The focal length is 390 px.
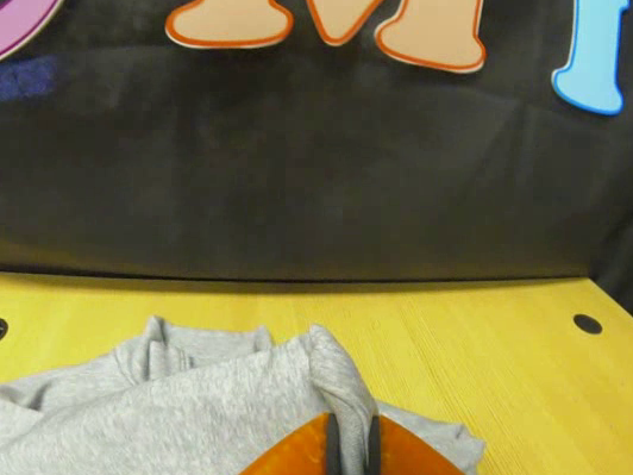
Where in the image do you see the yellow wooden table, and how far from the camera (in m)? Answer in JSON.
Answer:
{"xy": [612, 431], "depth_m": 0.281}

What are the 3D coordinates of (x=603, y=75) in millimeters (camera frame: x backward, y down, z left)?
(-382, -276, -396)

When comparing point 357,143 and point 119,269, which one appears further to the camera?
point 119,269

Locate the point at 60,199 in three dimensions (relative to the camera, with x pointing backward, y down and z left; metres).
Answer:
(-0.378, -0.056, 0.307)

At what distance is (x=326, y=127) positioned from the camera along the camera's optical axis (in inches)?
14.69

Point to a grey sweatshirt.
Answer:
[124, 444]

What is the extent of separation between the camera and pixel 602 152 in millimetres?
446

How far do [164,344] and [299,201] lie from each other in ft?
0.724

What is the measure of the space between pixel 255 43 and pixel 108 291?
14.77 inches

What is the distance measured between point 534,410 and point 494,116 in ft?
1.277

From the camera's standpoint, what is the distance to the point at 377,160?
40.1 cm

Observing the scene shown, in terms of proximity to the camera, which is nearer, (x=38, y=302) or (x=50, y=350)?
(x=50, y=350)

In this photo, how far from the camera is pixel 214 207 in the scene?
1.353 ft

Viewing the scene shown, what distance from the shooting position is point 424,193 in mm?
436

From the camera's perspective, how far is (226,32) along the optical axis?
0.311m

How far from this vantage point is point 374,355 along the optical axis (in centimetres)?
38.6

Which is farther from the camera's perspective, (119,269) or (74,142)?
(119,269)

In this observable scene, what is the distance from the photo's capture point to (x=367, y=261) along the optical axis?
0.472 metres

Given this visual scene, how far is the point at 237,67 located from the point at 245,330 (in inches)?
12.31
